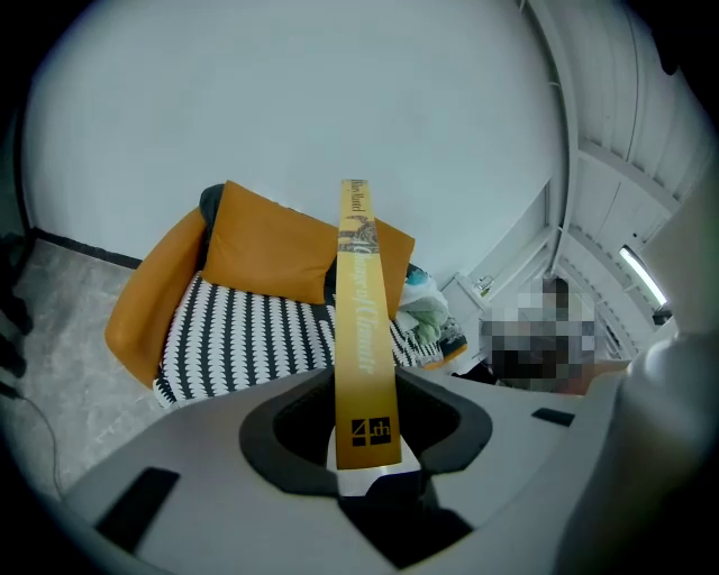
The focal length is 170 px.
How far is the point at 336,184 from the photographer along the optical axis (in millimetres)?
696

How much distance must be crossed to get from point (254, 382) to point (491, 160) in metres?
1.637

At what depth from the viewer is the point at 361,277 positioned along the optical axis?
11.3cm

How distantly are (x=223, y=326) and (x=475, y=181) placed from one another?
1491 mm

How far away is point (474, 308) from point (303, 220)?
1512 mm

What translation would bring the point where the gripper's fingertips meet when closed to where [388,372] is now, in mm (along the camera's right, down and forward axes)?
(7, -6, -23)

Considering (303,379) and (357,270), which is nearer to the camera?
(303,379)

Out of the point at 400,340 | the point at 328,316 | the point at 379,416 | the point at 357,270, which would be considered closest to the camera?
the point at 379,416

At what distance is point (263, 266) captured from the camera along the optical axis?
0.552 meters

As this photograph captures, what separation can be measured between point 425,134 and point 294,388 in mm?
1010

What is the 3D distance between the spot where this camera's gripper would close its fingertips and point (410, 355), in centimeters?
83.6

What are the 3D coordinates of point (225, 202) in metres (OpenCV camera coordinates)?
(-0.467, -0.290, 0.461)

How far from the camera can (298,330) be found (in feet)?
1.893

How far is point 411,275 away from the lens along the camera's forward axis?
3.817 ft

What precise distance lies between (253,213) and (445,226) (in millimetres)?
1131

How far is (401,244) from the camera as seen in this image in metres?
0.882

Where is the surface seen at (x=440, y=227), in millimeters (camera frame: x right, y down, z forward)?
(555, -405, 1065)

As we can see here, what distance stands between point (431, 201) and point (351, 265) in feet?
3.359

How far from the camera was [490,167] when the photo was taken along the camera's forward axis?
824 millimetres

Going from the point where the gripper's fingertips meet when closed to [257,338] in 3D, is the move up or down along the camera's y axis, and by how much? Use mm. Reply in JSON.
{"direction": "down", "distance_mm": 111}

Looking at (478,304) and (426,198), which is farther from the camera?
(478,304)

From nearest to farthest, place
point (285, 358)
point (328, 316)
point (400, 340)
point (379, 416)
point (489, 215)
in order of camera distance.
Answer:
point (379, 416) → point (285, 358) → point (328, 316) → point (400, 340) → point (489, 215)

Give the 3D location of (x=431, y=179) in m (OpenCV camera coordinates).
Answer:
(0.395, -0.590, 0.800)

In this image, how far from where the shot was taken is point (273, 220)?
1.762 feet

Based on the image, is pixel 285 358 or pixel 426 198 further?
pixel 426 198

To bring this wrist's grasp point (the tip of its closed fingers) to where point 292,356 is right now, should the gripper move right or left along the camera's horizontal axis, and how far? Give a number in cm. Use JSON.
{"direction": "left", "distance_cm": 22.5}

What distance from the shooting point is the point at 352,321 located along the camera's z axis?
0.329 ft
